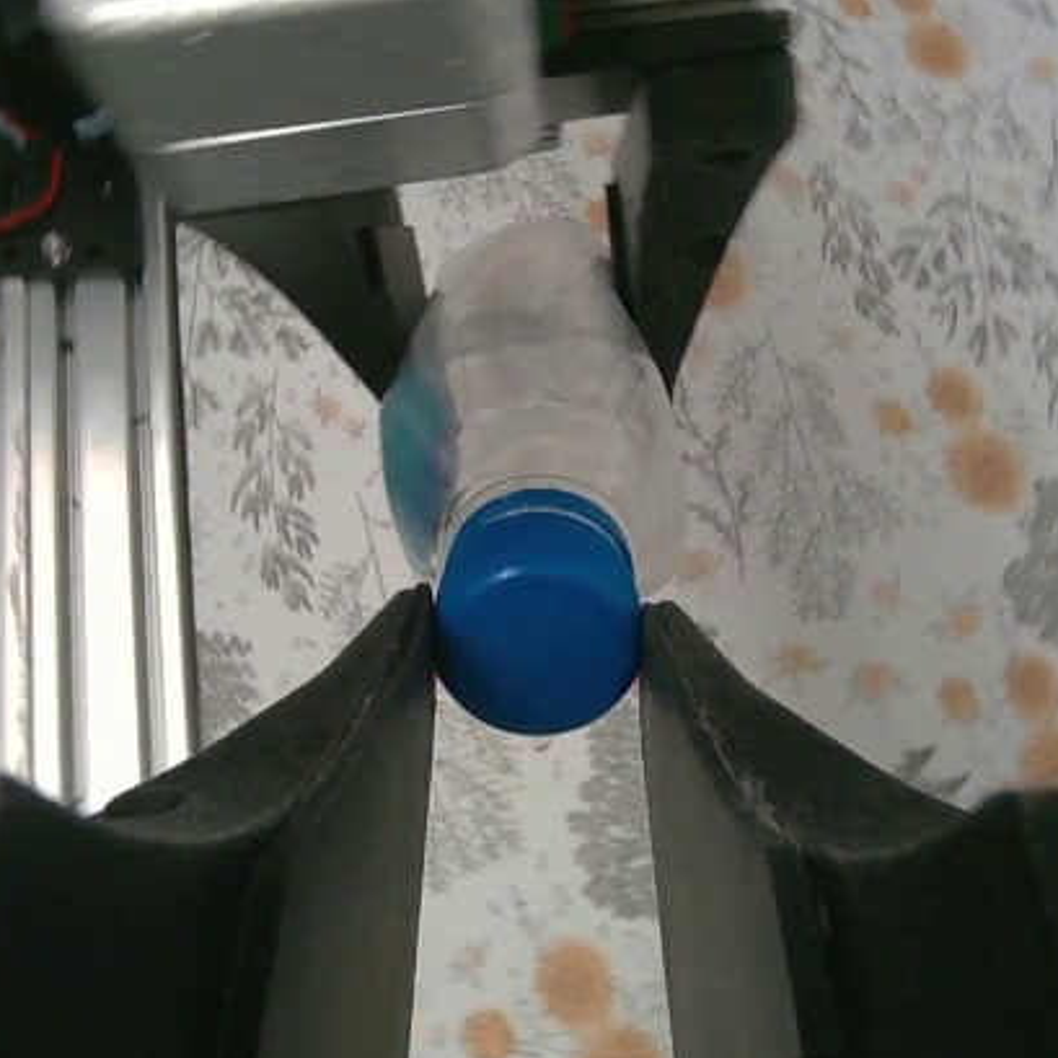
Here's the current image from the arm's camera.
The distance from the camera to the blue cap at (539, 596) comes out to 138 millimeters.
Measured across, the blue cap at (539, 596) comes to 28 millimeters.
